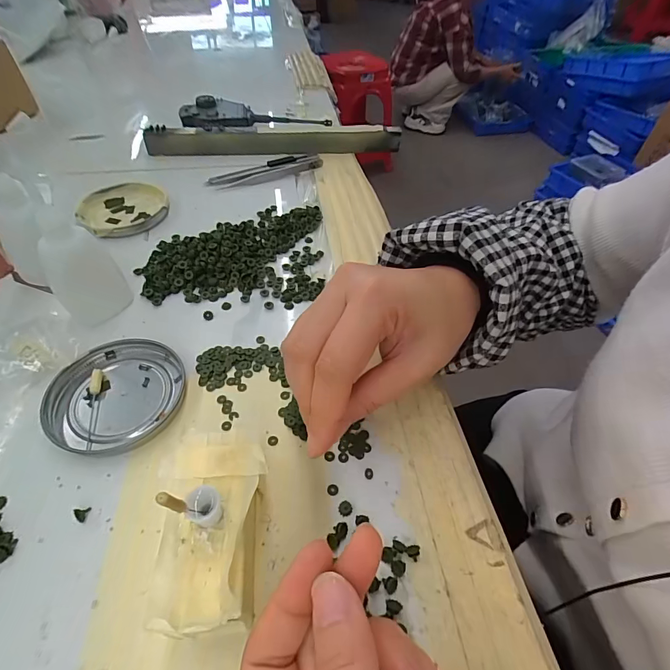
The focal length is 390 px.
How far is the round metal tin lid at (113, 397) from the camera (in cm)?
23.8
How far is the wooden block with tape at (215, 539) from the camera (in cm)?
18.0
